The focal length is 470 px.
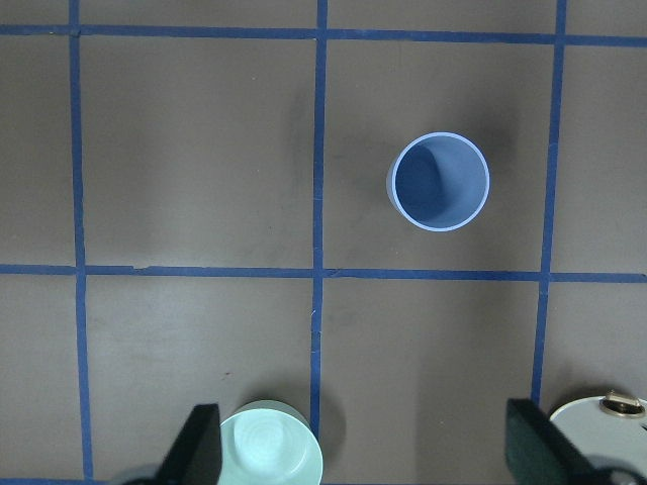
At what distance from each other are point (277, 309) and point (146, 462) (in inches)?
8.83

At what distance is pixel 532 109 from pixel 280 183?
265 mm

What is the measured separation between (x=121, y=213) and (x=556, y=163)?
44.7 centimetres

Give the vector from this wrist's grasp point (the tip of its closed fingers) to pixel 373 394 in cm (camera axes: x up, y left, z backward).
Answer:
(-10.7, -3.6, -34.4)

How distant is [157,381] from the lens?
49.9cm

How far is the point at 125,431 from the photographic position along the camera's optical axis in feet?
1.656

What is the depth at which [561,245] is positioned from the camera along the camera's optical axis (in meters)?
0.487

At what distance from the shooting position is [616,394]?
473mm

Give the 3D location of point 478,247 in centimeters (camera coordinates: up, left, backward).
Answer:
(-0.8, -15.5, -48.7)

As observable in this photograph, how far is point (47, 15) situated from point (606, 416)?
71.1 cm

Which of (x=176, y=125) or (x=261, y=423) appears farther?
(x=261, y=423)

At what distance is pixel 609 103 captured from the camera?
0.471 m

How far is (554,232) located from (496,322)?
0.365 feet

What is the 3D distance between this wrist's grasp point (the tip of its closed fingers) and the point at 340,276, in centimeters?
32.9

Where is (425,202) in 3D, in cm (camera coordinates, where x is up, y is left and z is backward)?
(3.8, -9.8, -47.8)

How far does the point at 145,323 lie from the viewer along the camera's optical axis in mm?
491

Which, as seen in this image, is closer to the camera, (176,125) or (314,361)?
(176,125)

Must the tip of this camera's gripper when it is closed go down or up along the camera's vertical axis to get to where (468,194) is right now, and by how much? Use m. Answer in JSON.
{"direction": "up", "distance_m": 0.099}

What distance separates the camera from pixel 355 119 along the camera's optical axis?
470 mm

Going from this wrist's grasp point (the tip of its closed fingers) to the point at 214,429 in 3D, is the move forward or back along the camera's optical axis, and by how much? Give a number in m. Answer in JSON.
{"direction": "back", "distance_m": 0.023}

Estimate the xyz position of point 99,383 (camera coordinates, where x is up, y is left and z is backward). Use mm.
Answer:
(-154, 246, -498)

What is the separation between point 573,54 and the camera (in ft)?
1.524

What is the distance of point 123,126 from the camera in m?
0.467

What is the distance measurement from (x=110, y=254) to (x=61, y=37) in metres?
0.218

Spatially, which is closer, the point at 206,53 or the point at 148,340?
the point at 206,53
